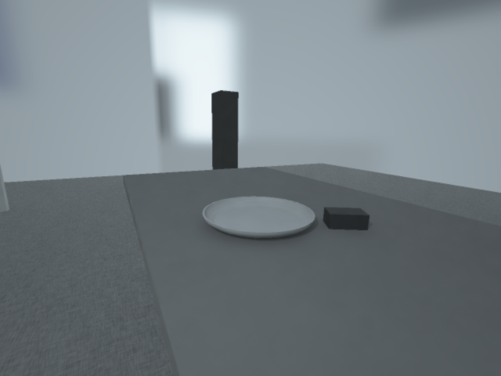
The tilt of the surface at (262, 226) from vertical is 90°.
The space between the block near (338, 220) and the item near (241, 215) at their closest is 20 mm.
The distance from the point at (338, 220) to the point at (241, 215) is 174 mm.
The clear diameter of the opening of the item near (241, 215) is 195 mm.
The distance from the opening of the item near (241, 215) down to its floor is 16 mm.
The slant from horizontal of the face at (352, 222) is 90°.
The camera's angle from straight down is 77°.
